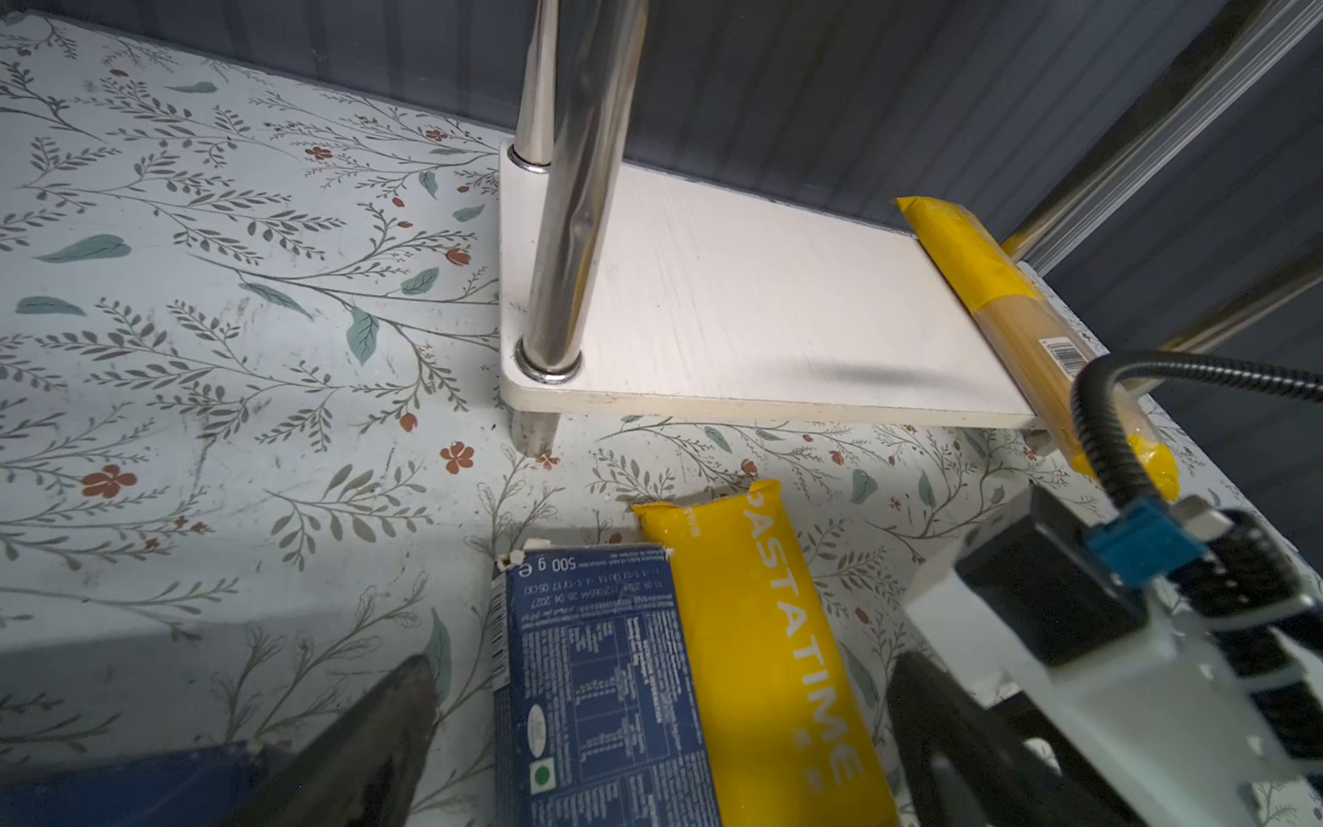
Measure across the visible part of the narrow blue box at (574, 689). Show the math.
Real span ~ 7.4 cm
Edges: (495, 692), (693, 685)
Apparent span = sqrt((693 - 495)**2 + (692 - 685)**2) = 198 px
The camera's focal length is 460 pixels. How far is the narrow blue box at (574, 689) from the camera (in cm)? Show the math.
Distance = focal length * real span / apparent span = 460 * 7.4 / 198 = 17.2 cm
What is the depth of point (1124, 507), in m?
0.117
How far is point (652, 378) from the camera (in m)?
0.226
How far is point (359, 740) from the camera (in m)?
0.072
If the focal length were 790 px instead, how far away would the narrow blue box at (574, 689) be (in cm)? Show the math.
Distance = focal length * real span / apparent span = 790 * 7.4 / 198 = 29.5 cm
